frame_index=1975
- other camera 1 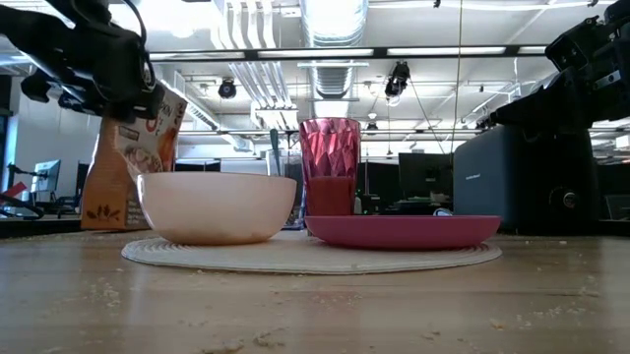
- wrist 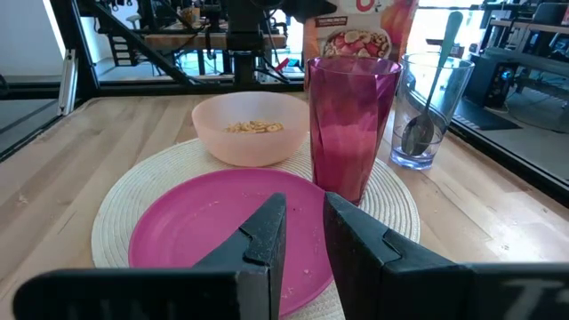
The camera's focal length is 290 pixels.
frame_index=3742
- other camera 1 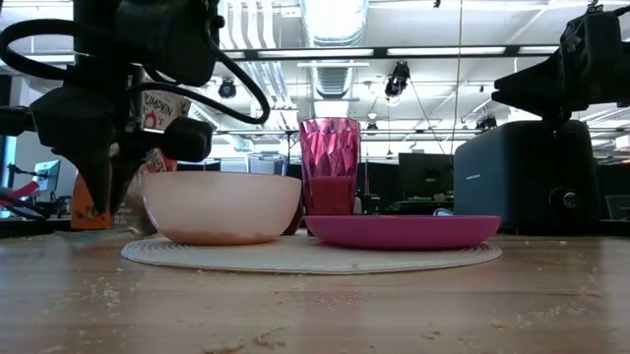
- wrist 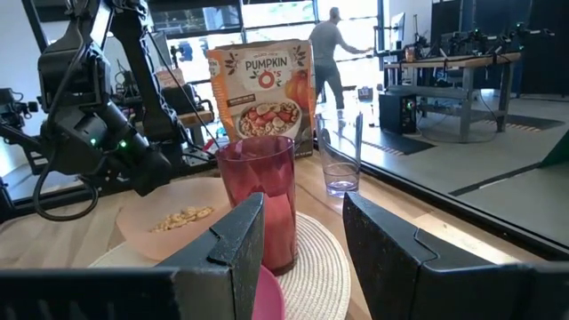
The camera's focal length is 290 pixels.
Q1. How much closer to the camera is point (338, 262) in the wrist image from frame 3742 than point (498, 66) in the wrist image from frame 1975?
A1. 2.854 m.

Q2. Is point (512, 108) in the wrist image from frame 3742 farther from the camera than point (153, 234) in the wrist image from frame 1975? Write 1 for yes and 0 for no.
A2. 1

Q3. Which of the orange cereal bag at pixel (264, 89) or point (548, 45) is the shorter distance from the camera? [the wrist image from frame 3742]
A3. The orange cereal bag at pixel (264, 89).

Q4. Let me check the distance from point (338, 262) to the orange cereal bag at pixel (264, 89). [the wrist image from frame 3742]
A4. 0.440 m.

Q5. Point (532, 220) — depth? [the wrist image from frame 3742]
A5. 1.781 m.

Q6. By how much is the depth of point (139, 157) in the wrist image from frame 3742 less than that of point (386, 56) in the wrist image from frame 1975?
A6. 0.192 m.

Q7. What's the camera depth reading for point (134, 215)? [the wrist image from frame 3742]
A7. 0.446 m.

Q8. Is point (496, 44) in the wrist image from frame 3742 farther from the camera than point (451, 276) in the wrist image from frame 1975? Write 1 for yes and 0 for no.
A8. 1

